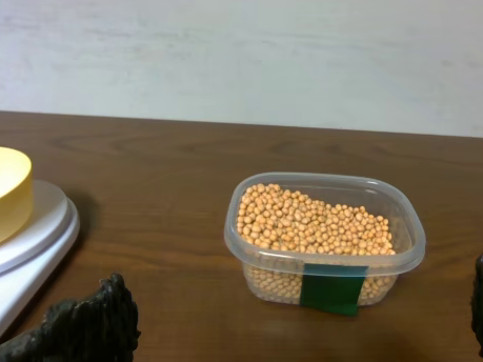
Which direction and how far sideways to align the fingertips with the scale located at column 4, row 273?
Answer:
left by 22.9 cm
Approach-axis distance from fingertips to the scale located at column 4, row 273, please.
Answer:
around 14.0 cm
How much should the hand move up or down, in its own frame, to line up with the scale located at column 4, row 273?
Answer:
down by 10.7 cm
